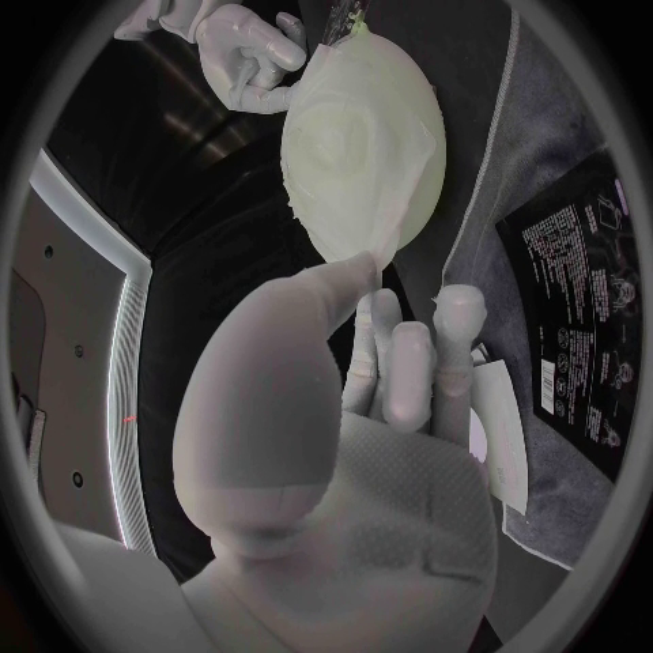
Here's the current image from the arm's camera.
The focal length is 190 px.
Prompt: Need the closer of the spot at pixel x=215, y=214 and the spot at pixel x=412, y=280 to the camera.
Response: the spot at pixel x=412, y=280

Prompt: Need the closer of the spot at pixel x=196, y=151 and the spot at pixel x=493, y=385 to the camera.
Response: the spot at pixel x=493, y=385

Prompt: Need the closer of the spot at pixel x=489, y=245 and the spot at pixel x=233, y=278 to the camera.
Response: the spot at pixel x=489, y=245

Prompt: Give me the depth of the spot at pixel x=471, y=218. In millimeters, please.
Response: 130 mm

